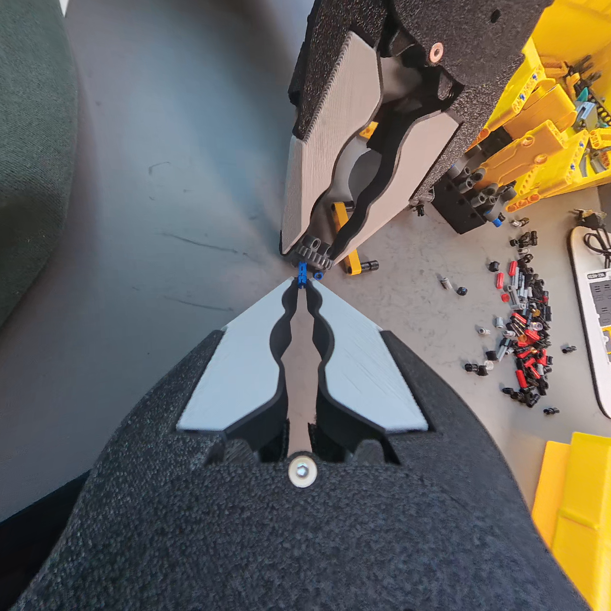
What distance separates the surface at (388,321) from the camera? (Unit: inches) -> Around 7.8 inches
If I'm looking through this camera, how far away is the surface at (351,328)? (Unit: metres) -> Around 0.096 metres
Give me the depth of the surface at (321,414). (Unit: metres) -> Around 0.078 metres
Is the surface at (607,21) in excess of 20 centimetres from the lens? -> Yes
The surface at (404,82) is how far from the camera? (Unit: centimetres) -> Around 12.8 centimetres
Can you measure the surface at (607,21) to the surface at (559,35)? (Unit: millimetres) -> Around 71 millimetres
